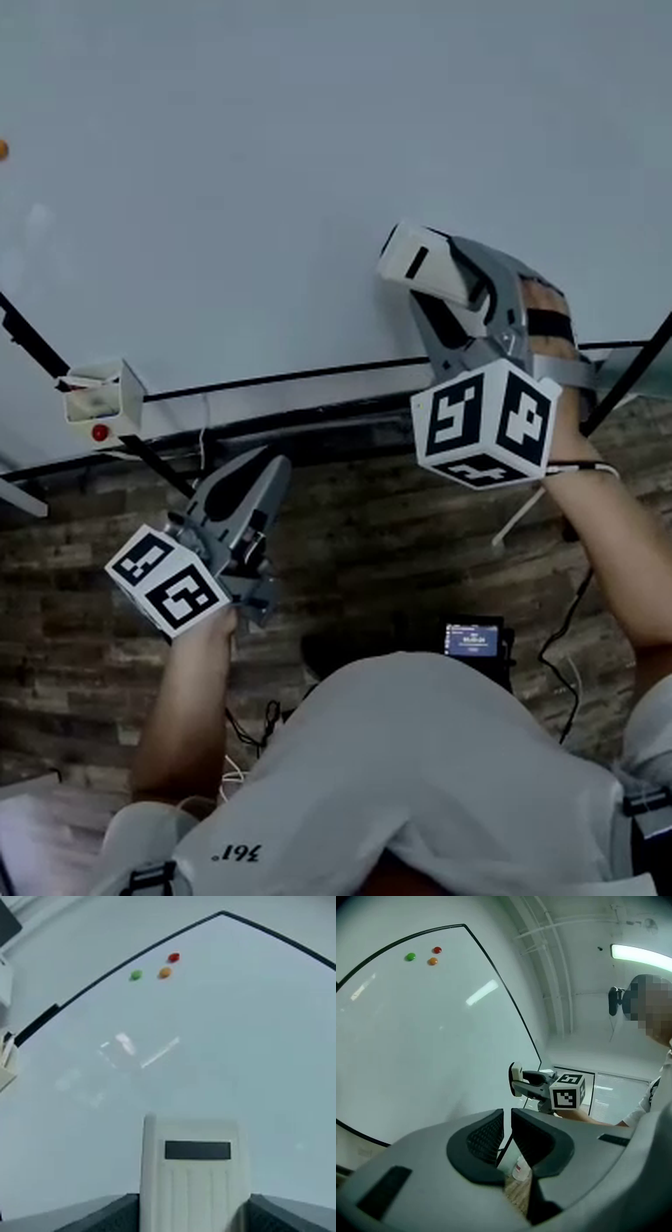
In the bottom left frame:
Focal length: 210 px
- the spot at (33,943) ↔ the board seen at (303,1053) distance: 197.3 centimetres
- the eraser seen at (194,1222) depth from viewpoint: 7.6 centimetres
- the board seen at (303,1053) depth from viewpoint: 29.0 centimetres
